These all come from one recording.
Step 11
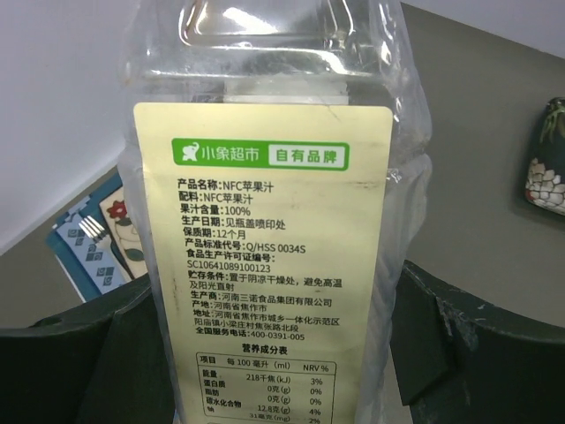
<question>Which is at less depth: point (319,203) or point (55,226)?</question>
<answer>Point (319,203), I think.</answer>
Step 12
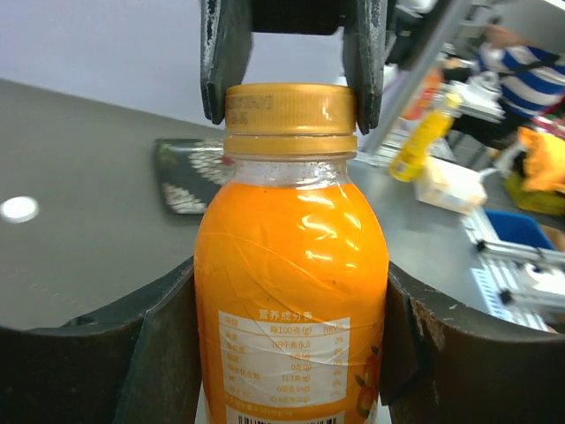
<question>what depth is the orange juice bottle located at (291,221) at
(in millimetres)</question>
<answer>Somewhere near 88 millimetres.</answer>
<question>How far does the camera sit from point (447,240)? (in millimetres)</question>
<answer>762 millimetres from the camera.</answer>
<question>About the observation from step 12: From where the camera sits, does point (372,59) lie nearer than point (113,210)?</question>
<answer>yes</answer>
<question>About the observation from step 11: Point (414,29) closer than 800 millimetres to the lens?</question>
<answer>yes</answer>
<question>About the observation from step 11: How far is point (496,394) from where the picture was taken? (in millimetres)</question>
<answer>63 millimetres.</answer>
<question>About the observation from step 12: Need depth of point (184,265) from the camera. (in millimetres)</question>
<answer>Depth: 122 millimetres.</answer>
